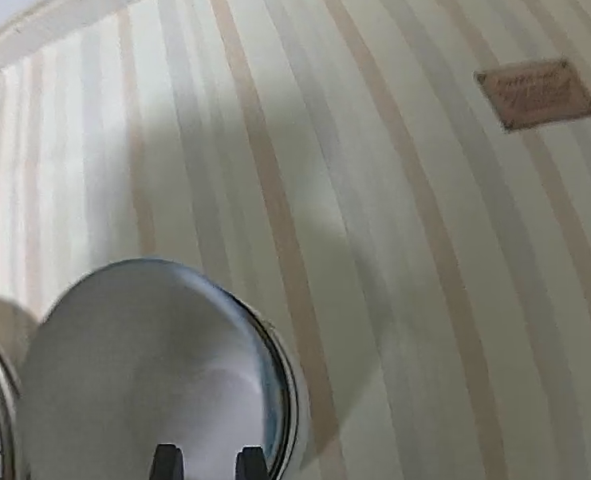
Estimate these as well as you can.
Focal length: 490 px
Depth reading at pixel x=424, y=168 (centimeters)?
27.2
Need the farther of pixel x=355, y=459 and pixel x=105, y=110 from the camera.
pixel x=105, y=110
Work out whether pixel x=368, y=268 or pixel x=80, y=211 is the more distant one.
pixel x=80, y=211
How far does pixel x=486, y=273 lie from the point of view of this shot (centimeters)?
24.4
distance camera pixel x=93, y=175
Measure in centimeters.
32.3
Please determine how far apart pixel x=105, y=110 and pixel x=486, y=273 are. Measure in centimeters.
28.3
